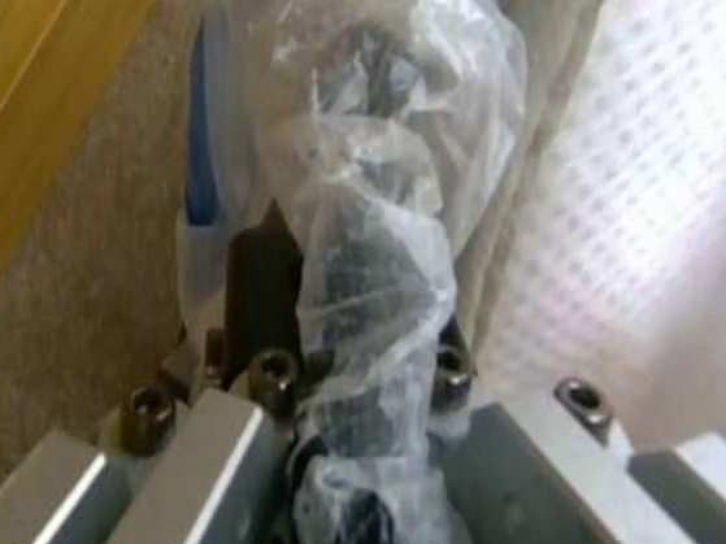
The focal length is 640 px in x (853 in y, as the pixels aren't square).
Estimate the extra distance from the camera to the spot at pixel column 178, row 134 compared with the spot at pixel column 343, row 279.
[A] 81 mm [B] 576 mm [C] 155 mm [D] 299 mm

D

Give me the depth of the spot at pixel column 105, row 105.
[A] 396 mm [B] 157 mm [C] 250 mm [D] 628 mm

A

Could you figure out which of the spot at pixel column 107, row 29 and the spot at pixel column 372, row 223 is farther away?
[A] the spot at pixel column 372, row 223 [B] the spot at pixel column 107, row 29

B

